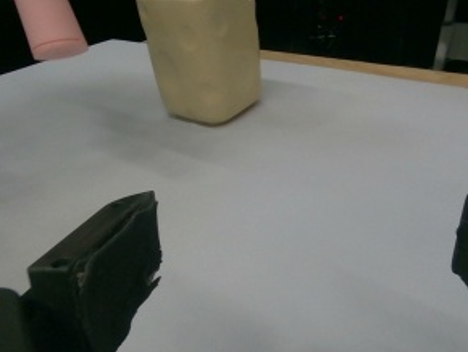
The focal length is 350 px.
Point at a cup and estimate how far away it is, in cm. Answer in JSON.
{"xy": [204, 55], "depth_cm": 28.9}
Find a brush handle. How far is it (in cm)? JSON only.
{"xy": [50, 31], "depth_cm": 20.2}
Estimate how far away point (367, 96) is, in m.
0.367
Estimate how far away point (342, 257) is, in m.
0.197
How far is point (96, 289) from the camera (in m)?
0.066
